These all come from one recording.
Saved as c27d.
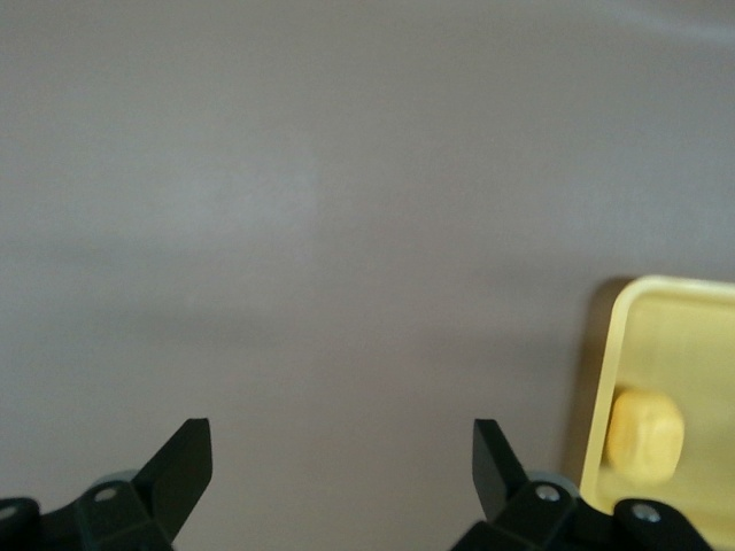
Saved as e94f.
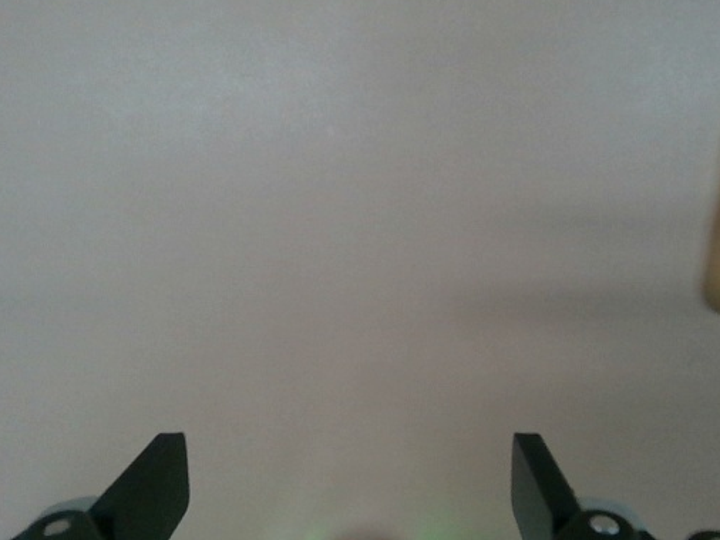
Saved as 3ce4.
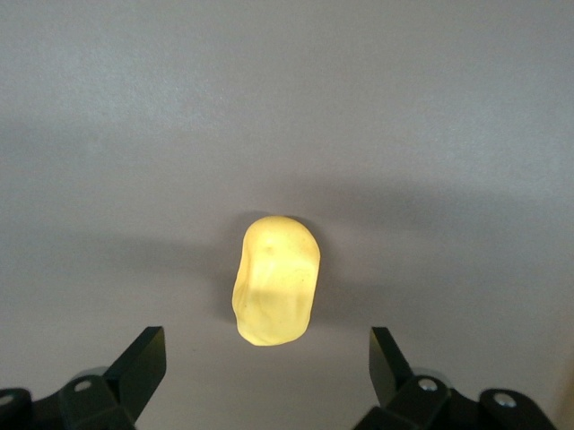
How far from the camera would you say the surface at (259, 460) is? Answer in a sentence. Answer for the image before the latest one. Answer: The camera is 72.1 cm from the surface at (259, 460).
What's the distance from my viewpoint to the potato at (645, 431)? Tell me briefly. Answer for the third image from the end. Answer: Maybe 43.0 cm.
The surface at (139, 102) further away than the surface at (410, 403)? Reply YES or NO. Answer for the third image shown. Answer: YES
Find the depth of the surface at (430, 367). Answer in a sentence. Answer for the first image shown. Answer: I'd estimate 48.1 cm.
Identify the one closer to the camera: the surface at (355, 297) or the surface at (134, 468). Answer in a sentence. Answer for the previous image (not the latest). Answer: That's the surface at (134, 468).
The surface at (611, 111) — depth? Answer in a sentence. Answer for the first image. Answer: It's 43.1 cm away.
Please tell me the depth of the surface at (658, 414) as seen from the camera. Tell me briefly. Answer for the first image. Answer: Depth: 43.3 cm.
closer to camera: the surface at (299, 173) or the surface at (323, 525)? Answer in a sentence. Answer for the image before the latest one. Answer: The closer one is the surface at (299, 173).
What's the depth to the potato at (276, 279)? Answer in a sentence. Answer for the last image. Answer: It's about 22.7 cm away.
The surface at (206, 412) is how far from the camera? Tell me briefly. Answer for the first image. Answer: Somewhere near 52.5 cm.
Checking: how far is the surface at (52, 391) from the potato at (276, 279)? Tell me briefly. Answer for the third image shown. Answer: Close to 23.7 cm.
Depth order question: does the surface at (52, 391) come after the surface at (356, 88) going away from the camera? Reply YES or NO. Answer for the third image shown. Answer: YES
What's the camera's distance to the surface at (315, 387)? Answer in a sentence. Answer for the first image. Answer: Its depth is about 50.2 cm.
